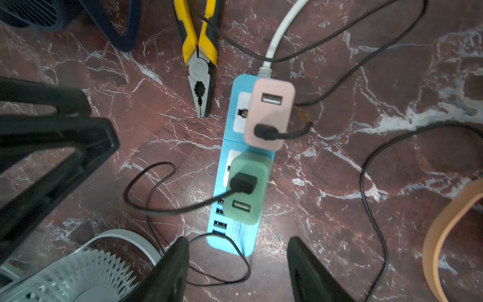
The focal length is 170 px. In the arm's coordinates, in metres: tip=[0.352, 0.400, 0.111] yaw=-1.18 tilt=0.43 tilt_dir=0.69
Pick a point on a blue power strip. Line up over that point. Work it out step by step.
Blue power strip: pixel (242, 233)
Where the gripper would land: (250, 192)
Gap right in the picture ≈ -0.005 m
Gap up in the picture ≈ -0.029 m
Picture right, in the arm's axes = (cos(yaw), sin(yaw)) = (cos(-1.18), sin(-1.18)) = (0.381, -0.925)
Picture up, in the arm's axes = (-sin(yaw), cos(yaw)) = (0.925, 0.381)
Move = gap right × picture right + gap up × picture up = -0.005 × (0.381, -0.925) + (-0.029) × (0.925, 0.381) = (-0.029, -0.006) m
Target = tip + move = (0.352, 0.400) + (-0.029, -0.006) = (0.323, 0.394) m
Distance to move = √((-0.029)² + (-0.006)²) = 0.030 m
Lined up before the move (within 0.02 m)? 0.030 ≥ 0.02, so no
